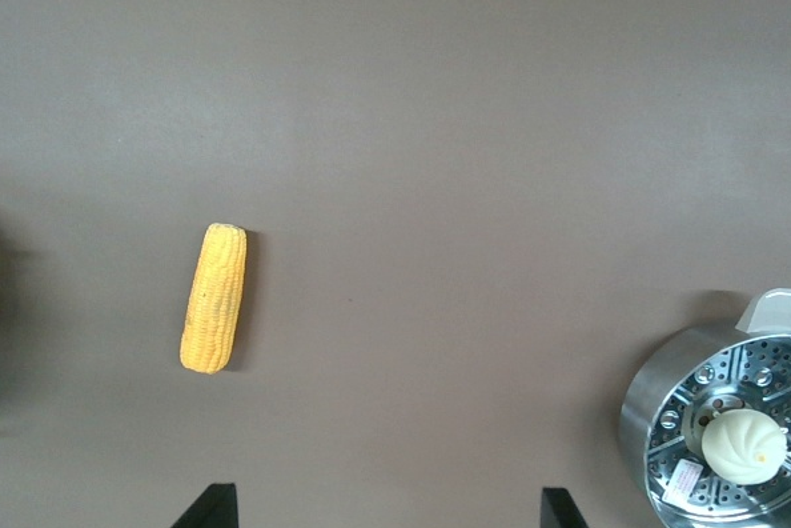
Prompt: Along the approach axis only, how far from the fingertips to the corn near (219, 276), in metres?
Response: 0.35 metres forward.

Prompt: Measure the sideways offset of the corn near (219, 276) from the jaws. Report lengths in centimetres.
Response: I'd say 19 centimetres to the left.

